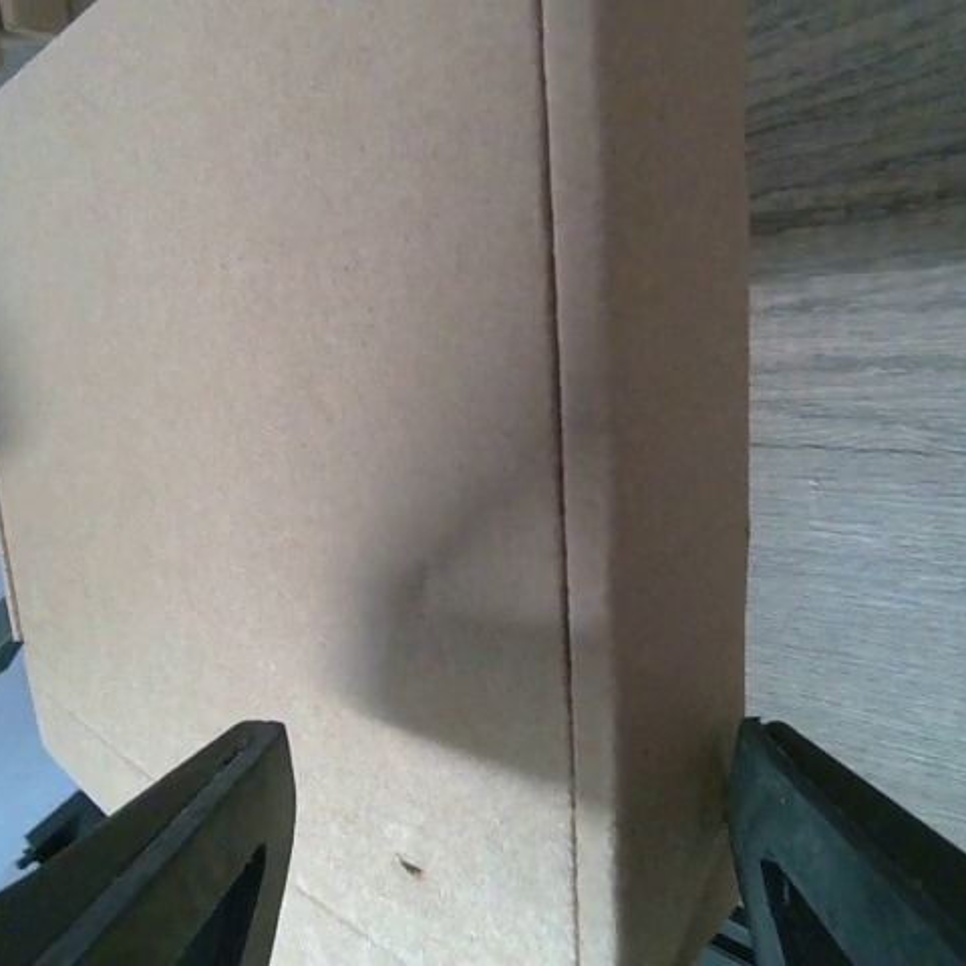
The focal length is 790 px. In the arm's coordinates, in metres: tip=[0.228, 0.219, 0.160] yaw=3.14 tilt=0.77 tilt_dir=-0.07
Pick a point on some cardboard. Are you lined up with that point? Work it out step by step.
Cardboard: at (357, 331)
Spot straight below the gripper: (512, 766)
Offset right in the image ~ -0.025 m
Offset up in the image ~ 0.049 m
Image right, in the arm's axes = (cos(yaw), sin(yaw)) = (cos(3.14), sin(3.14)) = (-1.000, 0.002)
Image up, in the arm's axes = (-sin(yaw), cos(yaw)) = (-0.002, -1.000)
Move = offset right * image right + offset up * image up = -0.025 * (-1.000, 0.002) + 0.049 * (-0.002, -1.000) = (0.025, -0.049) m
Target = tip + move = (0.228, 0.219) + (0.025, -0.049) = (0.253, 0.170) m
Distance to move = sqrt(0.025**2 + (-0.049)**2) = 0.055 m
Lined up (within 0.02 m)? 0.055 >= 0.02, so no
